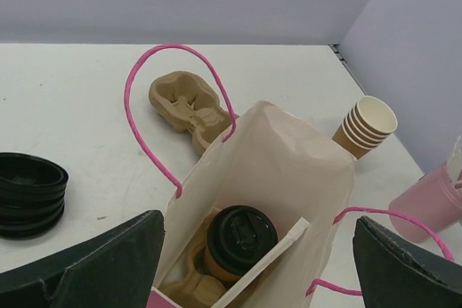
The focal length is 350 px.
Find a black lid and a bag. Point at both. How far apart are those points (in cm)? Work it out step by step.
Black lid: pixel (241, 234), depth ≈ 41.7 cm
Bag: pixel (279, 167), depth ≈ 38.9 cm
Difference in the image plane ≈ 9.0 cm
Depth difference = 41.7 − 38.9 = 2.8 cm
Straight-line distance = √(difference in the image plane² + depth difference²) = √(9.0² + 2.8²) = 9.4 cm
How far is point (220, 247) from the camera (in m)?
0.402
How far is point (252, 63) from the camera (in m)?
0.808
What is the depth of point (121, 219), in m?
0.497
